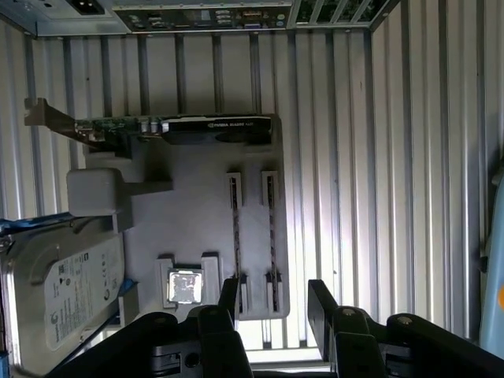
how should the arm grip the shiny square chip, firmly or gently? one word Gently
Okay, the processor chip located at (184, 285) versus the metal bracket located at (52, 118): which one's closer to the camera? the metal bracket
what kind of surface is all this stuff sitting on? It's all on a ridged, silvery metallic-looking surface.
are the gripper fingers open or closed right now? open, nothing between them
